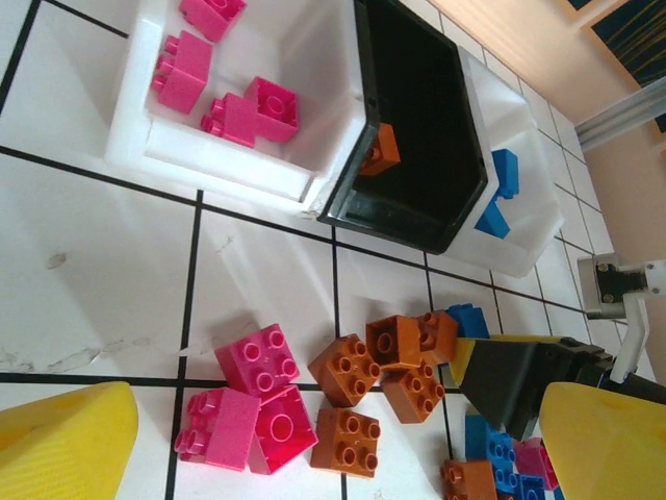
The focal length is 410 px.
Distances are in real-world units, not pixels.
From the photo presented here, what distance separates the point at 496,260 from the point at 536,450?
6.19 inches

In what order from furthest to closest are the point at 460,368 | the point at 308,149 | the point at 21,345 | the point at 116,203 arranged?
1. the point at 460,368
2. the point at 308,149
3. the point at 116,203
4. the point at 21,345

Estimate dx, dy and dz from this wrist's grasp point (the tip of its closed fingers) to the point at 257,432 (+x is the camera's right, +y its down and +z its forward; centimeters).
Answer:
(-3.7, 5.2, 10.3)

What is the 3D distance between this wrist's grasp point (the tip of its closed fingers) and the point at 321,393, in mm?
163

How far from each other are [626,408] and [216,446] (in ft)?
0.495

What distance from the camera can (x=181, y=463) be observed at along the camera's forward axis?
19.1cm

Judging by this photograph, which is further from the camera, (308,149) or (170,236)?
(308,149)

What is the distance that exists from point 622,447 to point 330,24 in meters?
0.279

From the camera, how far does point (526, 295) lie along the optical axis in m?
0.446

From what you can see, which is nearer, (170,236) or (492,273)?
(170,236)

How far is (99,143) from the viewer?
0.217 metres

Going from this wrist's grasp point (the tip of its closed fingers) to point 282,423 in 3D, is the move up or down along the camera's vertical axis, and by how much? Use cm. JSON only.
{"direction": "down", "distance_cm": 5.1}

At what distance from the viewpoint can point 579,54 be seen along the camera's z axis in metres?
0.653

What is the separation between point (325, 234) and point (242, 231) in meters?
0.065

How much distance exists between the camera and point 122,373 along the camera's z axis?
18.8 cm

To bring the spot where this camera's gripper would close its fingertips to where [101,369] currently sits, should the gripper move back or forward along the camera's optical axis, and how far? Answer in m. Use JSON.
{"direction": "forward", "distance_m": 0.090}

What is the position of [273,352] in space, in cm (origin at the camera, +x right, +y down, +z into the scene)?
(-3.0, 5.3, 21.7)

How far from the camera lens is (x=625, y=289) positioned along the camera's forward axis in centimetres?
24.1

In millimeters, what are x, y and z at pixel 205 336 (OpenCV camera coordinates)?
(-66, 45, 217)

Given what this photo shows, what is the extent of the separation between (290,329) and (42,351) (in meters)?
0.126

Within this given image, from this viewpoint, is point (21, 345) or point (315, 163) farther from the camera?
point (315, 163)

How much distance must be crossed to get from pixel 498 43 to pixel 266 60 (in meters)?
0.472

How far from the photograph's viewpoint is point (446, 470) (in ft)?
0.917

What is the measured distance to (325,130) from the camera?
0.814 feet

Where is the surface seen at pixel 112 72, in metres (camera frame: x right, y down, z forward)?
(-0.126, -0.104, 0.235)

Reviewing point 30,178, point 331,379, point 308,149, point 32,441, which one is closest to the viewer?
point 32,441

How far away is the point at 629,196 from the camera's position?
74.4cm
